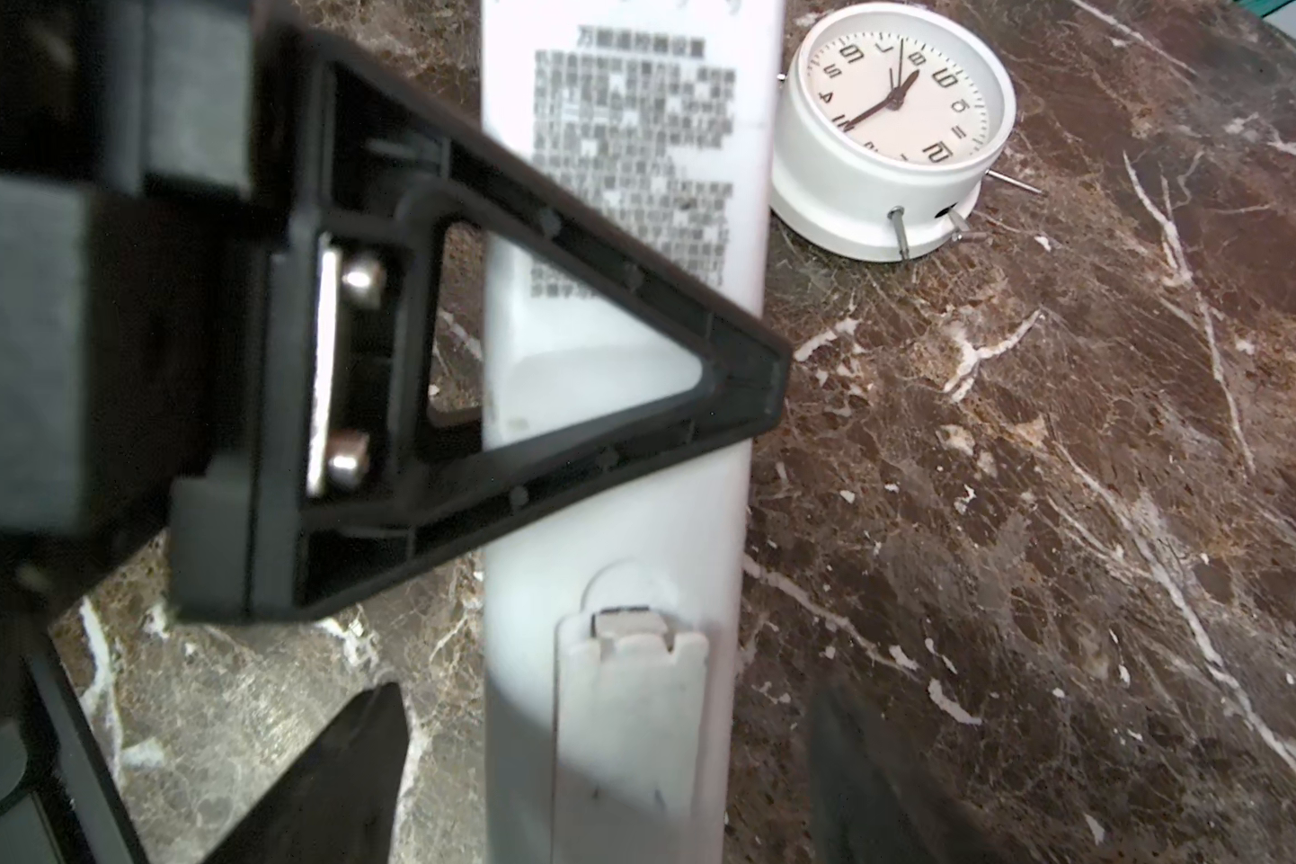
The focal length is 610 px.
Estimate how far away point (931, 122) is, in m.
0.282
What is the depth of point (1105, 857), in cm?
21.4
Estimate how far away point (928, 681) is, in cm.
23.3
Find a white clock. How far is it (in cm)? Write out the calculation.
Pixel: (899, 97)
Edge pixels: (831, 250), (938, 15)
Size in pixels = √((938 - 831)² + (250 - 15)²) = 258 px
Real size ≈ 12.0 cm
Distance = focal length × real size / size in pixels = 610 × 12.0 / 258 = 28.4 cm
